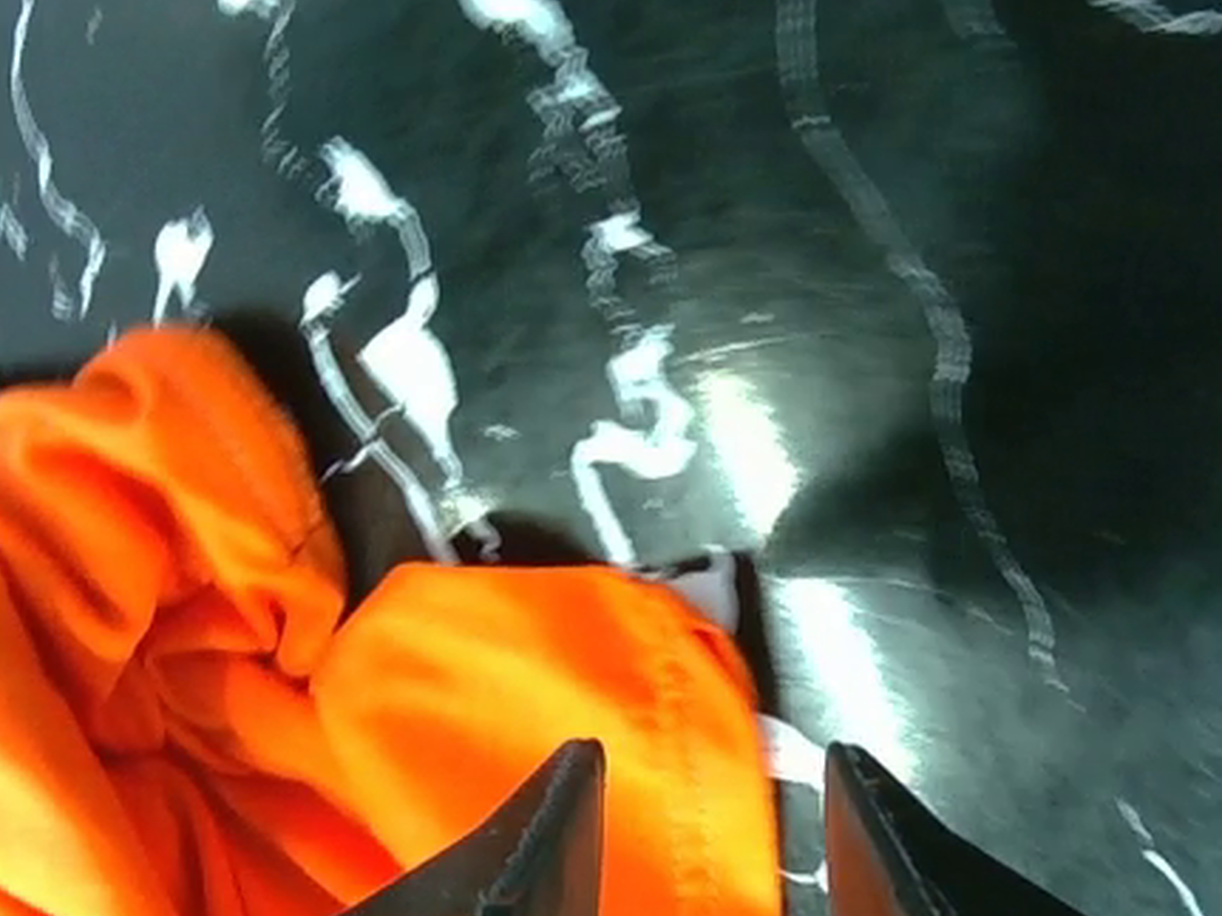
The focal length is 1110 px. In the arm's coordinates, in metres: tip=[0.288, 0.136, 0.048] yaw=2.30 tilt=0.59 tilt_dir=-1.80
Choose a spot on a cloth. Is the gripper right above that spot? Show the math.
Cloth: pixel (117, 727)
Where the gripper would land: (797, 657)
Gap right in the image ≈ -0.117 m
Gap up in the image ≈ -0.018 m
Image right, in the arm's axes = (cos(yaw), sin(yaw)) = (cos(2.30), sin(2.30)) = (-0.666, 0.746)
Image up, in the arm's axes = (-sin(yaw), cos(yaw)) = (-0.746, -0.666)
Move = gap right × image right + gap up × image up = -0.117 × (-0.666, 0.746) + (-0.018) × (-0.746, -0.666) = (0.091, -0.075) m
Goal = tip + move = (0.288, 0.136) + (0.091, -0.075) = (0.379, 0.061) m
Distance to move = √(0.091² + (-0.075)²) = 0.118 m
Lined up (within 0.02 m)? 0.118 ≥ 0.02, so no
